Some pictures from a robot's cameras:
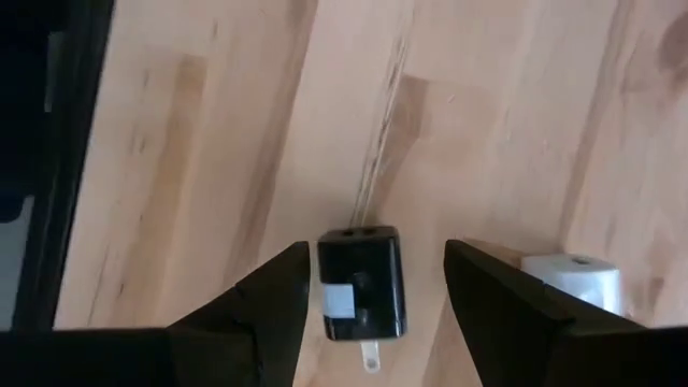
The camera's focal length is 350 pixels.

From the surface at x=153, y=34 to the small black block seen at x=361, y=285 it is 15.2 centimetres.
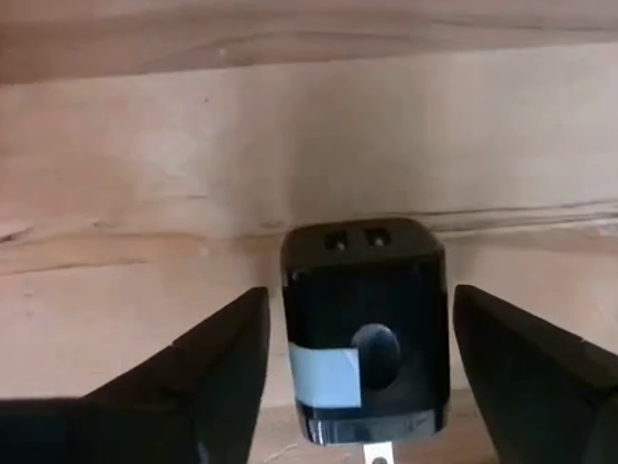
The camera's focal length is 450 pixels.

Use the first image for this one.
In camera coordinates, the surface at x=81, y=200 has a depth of 17.1 centimetres.
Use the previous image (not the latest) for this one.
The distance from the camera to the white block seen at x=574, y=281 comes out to 12.6 centimetres.
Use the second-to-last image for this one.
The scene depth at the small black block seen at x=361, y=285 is 13.1 centimetres.
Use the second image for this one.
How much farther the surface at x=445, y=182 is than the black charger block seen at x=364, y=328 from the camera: 2.5 centimetres.
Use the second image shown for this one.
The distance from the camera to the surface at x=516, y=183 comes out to 11.0 centimetres.
